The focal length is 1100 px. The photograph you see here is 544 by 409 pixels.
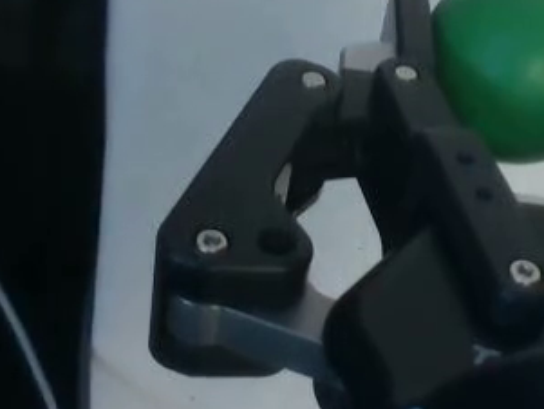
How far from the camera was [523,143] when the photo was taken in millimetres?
212

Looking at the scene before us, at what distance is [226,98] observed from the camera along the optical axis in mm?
445

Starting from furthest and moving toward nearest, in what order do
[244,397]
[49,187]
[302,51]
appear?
1. [49,187]
2. [244,397]
3. [302,51]

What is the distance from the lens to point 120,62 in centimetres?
44.6

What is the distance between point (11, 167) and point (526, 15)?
1206 mm

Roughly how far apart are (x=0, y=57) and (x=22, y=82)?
1.57 inches

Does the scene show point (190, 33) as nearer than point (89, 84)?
Yes

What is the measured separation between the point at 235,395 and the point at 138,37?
201 millimetres

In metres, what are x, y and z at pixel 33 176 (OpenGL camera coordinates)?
(-0.283, 0.034, -1.355)

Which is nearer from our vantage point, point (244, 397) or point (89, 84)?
point (244, 397)

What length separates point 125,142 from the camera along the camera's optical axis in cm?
47.0

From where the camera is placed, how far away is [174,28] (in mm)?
430

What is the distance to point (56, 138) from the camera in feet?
4.569

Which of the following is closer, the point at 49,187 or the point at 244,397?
the point at 244,397

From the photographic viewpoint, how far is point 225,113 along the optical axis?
0.450 metres

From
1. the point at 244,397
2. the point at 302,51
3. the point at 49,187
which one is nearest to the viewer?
the point at 302,51

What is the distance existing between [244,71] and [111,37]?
0.177 feet

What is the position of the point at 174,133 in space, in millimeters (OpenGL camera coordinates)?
(-40, 30, -462)

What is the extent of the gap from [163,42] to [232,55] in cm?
2.7

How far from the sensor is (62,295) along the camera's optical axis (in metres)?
1.254

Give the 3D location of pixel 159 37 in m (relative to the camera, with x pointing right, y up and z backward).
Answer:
(-0.043, 0.065, -0.434)

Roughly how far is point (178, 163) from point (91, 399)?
0.547 feet

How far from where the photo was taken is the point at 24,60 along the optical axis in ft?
4.648
